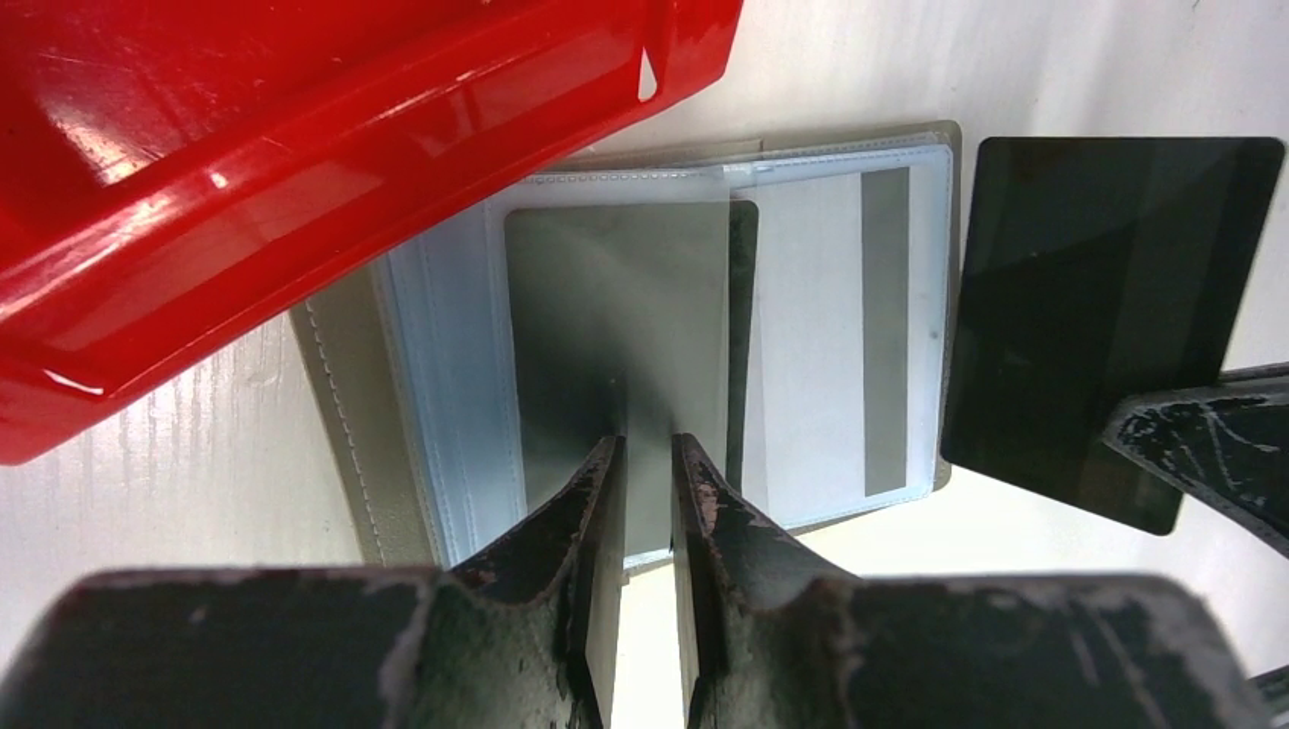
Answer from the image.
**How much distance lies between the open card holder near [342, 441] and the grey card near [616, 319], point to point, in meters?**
Around 0.06 m, point to point.

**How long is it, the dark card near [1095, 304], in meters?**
It's 0.08 m long.

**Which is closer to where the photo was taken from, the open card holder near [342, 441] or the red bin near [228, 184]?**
It's the red bin.

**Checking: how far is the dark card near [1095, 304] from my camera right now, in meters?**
It's 0.15 m away.

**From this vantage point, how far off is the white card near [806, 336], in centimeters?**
Approximately 16 cm.

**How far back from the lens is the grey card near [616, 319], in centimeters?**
The depth is 14 cm.

